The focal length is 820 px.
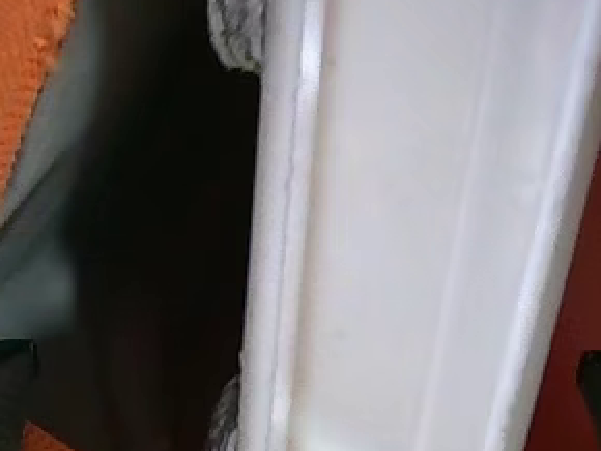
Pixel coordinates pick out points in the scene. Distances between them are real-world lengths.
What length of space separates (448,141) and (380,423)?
1.09 inches

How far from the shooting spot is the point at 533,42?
6.8 centimetres

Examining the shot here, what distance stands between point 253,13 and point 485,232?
28 millimetres

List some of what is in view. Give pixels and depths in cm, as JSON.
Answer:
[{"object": "white box", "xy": [419, 195], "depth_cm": 7.1}]

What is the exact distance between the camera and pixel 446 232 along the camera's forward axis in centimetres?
7.2

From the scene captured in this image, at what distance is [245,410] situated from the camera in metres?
0.08

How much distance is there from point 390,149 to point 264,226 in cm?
1.3

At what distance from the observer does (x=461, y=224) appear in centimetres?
7.1

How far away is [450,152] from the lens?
70 mm

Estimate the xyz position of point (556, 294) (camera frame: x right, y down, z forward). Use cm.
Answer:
(2.3, 0.6, 7.6)

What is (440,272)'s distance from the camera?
0.07 metres

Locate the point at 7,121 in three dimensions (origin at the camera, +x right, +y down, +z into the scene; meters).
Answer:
(-0.026, -0.009, 0.072)

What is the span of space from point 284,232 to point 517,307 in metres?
0.02

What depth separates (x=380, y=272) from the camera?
73mm

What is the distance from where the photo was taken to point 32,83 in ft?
0.24
